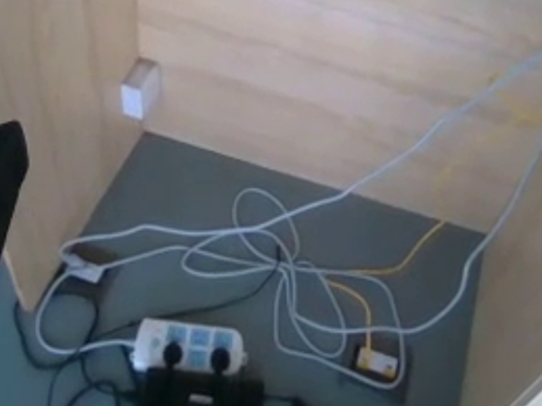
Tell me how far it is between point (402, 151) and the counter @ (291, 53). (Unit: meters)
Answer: 0.267 m
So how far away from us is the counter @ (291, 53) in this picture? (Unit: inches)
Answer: 44.8 in
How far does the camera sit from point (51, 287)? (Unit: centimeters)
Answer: 117.7 cm
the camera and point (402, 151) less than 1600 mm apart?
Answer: yes
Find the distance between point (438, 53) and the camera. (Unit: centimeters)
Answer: 105.9 cm
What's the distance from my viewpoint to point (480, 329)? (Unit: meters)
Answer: 1.149 m
